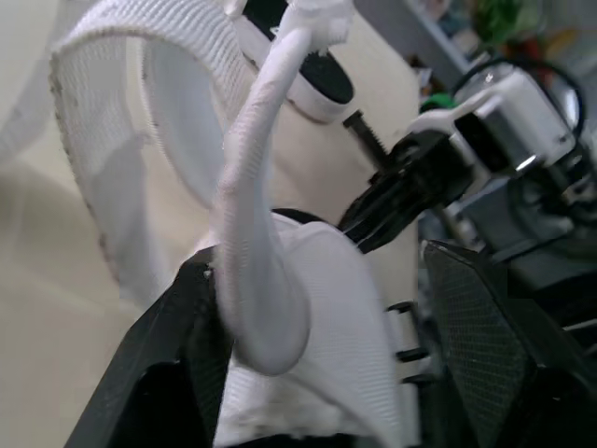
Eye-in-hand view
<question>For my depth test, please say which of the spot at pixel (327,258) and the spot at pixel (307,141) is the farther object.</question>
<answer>the spot at pixel (307,141)</answer>
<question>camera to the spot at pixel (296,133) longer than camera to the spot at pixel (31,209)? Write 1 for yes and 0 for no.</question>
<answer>1</answer>
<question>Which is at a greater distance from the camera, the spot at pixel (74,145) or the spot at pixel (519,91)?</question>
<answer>the spot at pixel (519,91)</answer>
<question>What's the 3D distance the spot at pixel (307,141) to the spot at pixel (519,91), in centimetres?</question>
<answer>approx. 15.7cm</answer>
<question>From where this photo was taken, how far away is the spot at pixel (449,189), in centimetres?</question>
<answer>approx. 21.1cm</answer>
